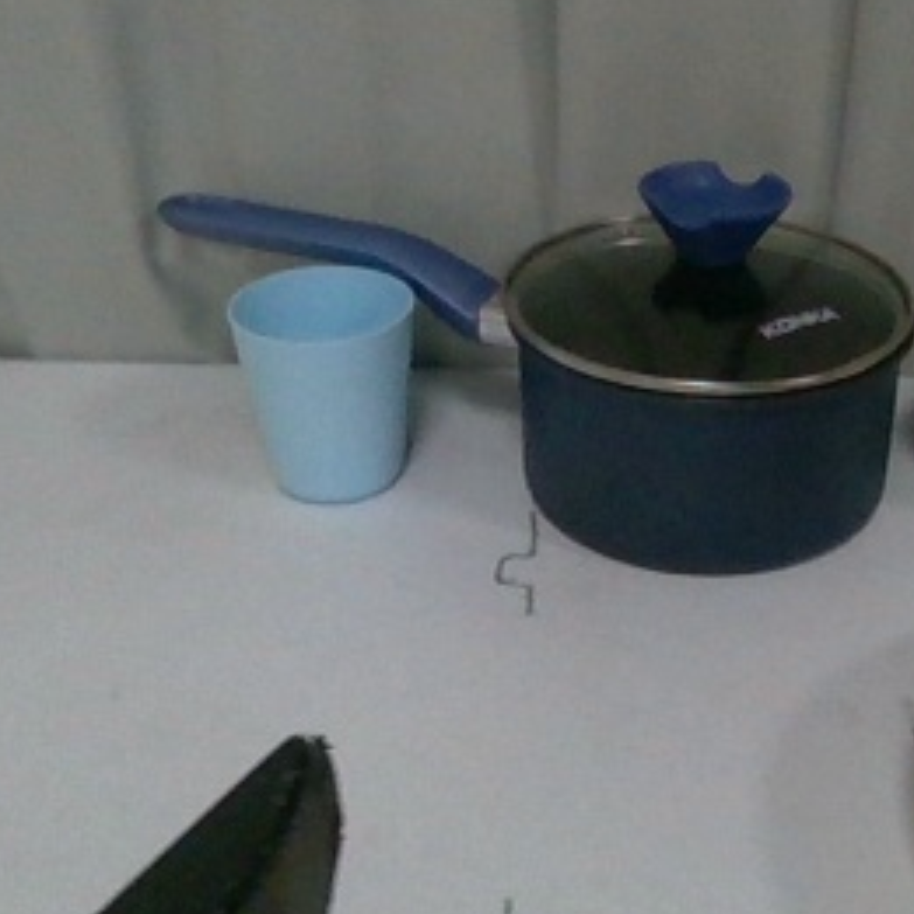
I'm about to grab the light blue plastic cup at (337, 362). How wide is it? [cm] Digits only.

6.3

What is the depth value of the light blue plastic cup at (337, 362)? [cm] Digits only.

55.2

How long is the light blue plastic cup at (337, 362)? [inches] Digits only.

4.0

